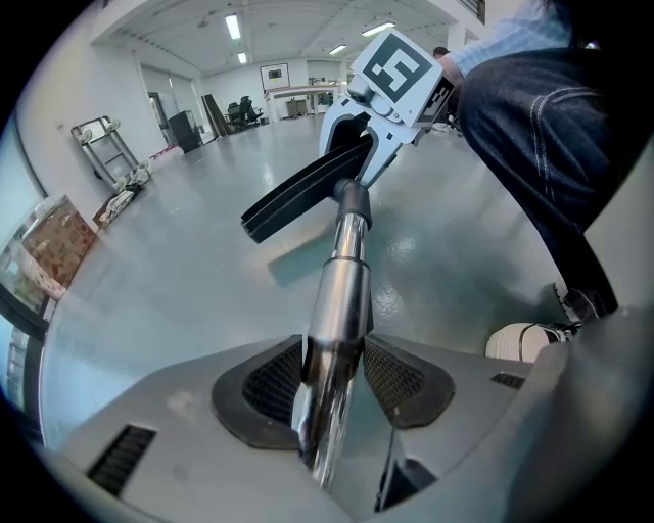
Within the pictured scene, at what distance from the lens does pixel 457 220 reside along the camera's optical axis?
9.30 inches

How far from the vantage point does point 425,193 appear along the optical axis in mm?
286

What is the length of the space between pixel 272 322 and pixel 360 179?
20.3cm

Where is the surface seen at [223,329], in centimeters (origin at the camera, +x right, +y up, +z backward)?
(-11.9, -7.6, -14.6)

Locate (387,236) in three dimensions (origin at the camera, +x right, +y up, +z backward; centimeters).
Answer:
(8.5, 3.6, -21.8)

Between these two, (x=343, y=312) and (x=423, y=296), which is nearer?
(x=343, y=312)

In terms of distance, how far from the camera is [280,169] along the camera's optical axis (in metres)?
0.39

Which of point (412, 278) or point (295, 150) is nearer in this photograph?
point (412, 278)

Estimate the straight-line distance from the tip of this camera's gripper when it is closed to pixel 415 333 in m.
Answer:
0.09

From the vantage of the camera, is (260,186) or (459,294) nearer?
(459,294)

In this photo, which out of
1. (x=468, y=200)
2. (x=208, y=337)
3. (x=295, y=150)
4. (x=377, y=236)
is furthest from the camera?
(x=295, y=150)

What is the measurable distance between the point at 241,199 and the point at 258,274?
0.720 feet

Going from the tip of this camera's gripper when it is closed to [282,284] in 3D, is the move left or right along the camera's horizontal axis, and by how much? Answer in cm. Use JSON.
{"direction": "left", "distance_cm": 6.3}

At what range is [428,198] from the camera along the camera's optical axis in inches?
10.82

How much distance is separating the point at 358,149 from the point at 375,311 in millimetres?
201

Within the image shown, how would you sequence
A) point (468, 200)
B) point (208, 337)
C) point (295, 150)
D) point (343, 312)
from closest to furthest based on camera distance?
point (343, 312)
point (208, 337)
point (468, 200)
point (295, 150)

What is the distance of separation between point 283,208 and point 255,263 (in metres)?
0.09

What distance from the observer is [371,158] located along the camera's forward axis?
16.7 centimetres

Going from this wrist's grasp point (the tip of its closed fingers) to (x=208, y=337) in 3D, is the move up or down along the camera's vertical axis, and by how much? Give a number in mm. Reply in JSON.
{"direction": "down", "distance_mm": 33}

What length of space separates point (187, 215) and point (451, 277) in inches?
21.58

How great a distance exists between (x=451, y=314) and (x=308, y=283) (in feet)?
0.56

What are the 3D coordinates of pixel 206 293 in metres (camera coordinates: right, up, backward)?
(-0.162, -0.043, -0.172)

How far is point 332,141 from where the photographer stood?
0.608ft

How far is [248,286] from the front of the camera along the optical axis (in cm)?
17.8

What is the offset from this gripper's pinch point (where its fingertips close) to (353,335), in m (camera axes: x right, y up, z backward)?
(0.009, -0.001, 0.003)

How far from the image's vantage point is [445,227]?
0.740ft

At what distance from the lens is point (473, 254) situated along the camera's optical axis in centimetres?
19.1
